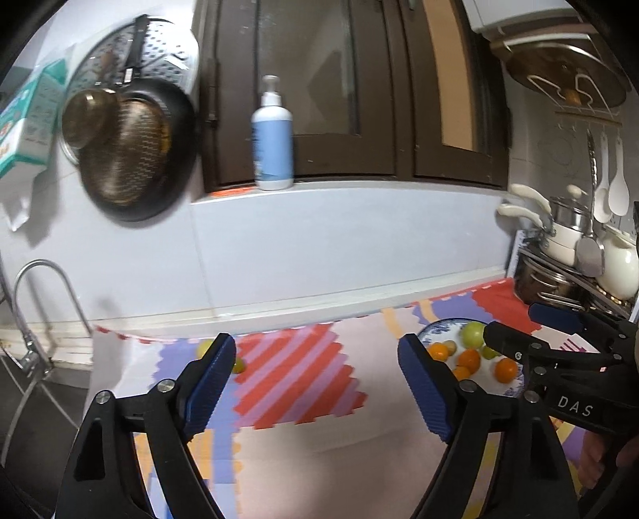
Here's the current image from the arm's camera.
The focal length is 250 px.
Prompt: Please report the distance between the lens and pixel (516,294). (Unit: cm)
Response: It's about 48.9 cm away.

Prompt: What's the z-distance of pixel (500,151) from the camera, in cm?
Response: Somewhere near 46.7 cm.

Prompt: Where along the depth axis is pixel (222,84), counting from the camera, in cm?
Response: Looks like 30.8 cm.

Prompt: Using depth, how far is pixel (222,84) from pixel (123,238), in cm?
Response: It's about 31.2 cm.

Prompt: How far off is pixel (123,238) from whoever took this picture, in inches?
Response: The camera is 12.4 in from pixel (123,238).

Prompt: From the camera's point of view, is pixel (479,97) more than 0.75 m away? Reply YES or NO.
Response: NO.

